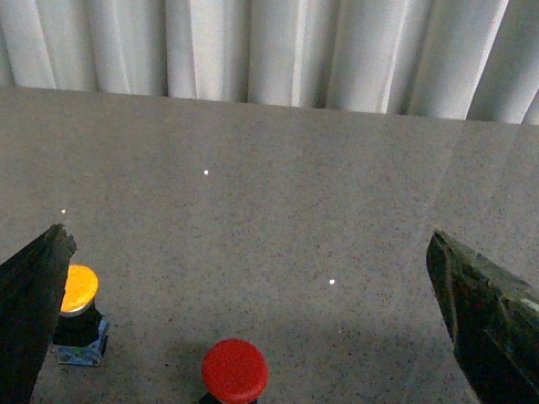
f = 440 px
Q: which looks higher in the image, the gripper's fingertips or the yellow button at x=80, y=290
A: The gripper's fingertips.
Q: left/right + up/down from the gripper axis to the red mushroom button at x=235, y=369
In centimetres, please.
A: Right by 0.9 cm, down by 17.2 cm.
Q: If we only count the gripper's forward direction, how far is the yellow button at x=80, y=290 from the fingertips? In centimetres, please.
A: ~13.6 cm.
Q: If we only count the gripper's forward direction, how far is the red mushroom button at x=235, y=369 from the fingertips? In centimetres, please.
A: ~8.2 cm.
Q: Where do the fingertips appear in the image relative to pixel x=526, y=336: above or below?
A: Above.
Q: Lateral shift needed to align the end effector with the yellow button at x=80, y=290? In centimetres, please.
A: Left by 9.4 cm.
